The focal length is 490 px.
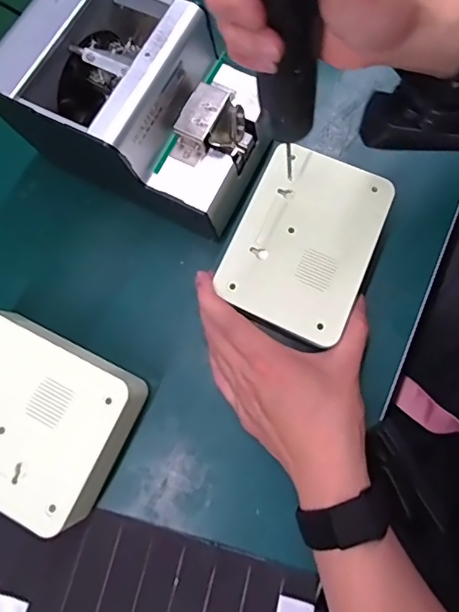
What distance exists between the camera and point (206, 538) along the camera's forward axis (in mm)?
414

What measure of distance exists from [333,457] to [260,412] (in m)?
0.06

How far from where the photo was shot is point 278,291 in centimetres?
37.5

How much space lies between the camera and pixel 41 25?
0.33 metres

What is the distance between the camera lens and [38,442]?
0.38m

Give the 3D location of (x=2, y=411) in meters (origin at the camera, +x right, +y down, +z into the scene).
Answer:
(-0.156, 0.064, 0.385)

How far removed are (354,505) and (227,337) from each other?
0.426ft

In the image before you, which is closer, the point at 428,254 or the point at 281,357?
the point at 281,357

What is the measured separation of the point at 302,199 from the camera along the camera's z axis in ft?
1.25

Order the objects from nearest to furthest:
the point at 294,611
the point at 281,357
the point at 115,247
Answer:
the point at 281,357, the point at 294,611, the point at 115,247

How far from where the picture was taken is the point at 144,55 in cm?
31.2

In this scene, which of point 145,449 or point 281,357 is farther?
point 145,449

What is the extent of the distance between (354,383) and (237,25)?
0.838 feet

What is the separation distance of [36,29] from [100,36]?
0.05 metres

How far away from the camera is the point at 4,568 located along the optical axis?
42.5 centimetres

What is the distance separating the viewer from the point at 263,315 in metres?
0.38

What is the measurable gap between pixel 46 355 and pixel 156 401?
0.10 meters

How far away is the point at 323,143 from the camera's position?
441 millimetres

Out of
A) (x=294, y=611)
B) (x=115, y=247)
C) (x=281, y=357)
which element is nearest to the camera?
(x=281, y=357)

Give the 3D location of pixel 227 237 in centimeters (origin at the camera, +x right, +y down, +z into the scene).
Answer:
(-0.1, -6.5, 43.8)

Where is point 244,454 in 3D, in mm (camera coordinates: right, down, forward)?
(14, 106, 427)

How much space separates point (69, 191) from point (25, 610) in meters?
0.31

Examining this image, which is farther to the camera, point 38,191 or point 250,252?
point 38,191
